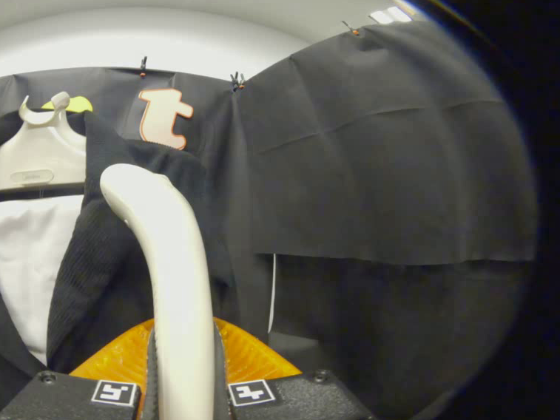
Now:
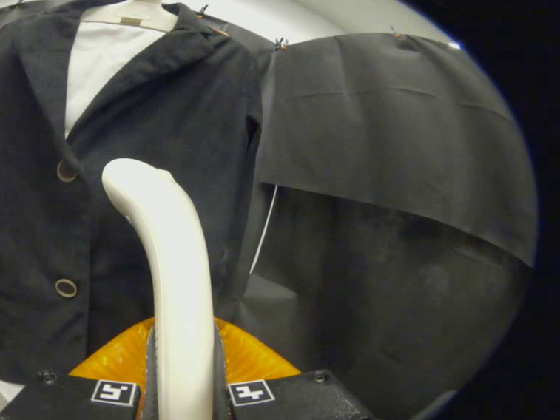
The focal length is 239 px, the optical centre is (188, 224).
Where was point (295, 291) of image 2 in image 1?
[316, 339]
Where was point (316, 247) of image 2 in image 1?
[327, 304]
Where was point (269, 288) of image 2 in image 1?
[291, 341]
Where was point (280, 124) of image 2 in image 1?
[258, 183]
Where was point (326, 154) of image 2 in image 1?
[316, 213]
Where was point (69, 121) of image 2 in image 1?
[39, 346]
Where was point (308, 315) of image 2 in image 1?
[333, 363]
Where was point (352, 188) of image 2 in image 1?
[351, 247]
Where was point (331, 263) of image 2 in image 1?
[344, 317]
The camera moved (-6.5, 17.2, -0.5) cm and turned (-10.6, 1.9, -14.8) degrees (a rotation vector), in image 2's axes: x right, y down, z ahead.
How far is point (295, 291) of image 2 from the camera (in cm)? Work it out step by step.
Match in image 1: (316, 339)
Lens distortion: too large to triangulate
Depth by eye ≈ 70.1 cm
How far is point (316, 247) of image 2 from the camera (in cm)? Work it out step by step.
Match in image 1: (327, 304)
Lens distortion: too large to triangulate
Depth by eye ≈ 64.6 cm
